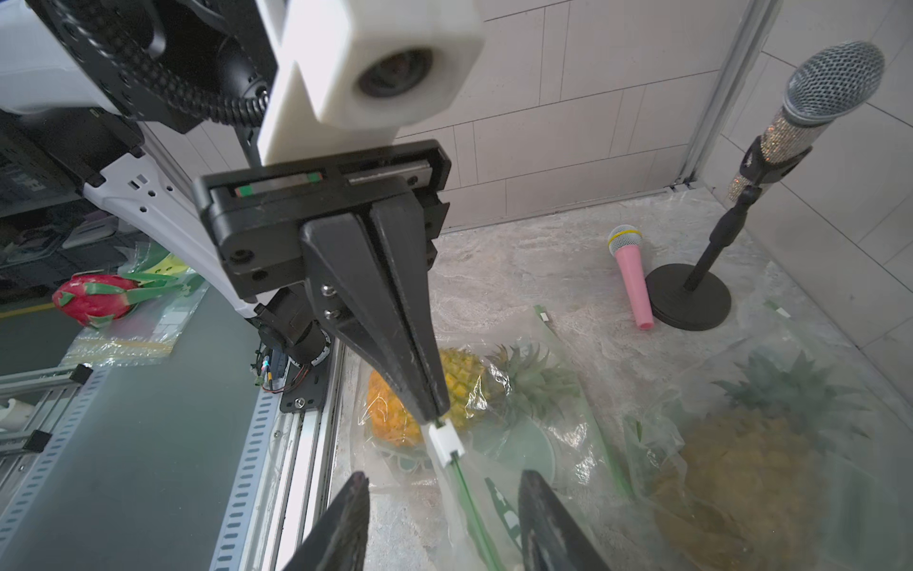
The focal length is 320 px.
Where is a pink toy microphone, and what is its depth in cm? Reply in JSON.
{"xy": [626, 239], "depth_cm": 53.2}
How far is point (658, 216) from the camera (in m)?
0.620
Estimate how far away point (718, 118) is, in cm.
58.8
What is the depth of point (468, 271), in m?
0.618
